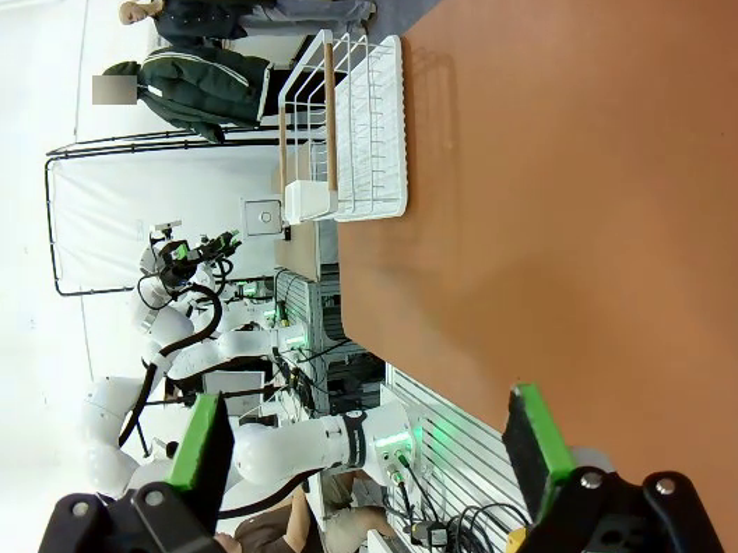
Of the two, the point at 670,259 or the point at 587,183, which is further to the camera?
the point at 587,183

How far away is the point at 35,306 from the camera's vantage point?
2.890 m

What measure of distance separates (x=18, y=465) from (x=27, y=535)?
0.562 m

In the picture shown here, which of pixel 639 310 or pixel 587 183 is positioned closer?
pixel 639 310

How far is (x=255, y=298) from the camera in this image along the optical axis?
3.412m

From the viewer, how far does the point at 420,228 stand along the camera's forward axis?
86.4 cm

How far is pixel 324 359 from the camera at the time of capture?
8.265 ft

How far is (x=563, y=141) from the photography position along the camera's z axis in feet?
1.598

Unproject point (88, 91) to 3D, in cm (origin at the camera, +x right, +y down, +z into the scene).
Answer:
(-191.0, -125.8, 292.1)

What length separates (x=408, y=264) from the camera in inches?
36.18

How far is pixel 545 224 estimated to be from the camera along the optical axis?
0.531 metres

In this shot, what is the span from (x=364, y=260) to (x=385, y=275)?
0.150 m

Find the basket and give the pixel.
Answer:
(354,127)

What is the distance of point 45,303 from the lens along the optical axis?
2.916m

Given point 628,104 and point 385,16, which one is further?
point 385,16

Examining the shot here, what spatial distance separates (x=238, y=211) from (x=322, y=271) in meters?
1.244

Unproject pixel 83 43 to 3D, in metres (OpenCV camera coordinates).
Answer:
(-2.003, -1.624, 2.883)

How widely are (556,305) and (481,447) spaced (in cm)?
40.4
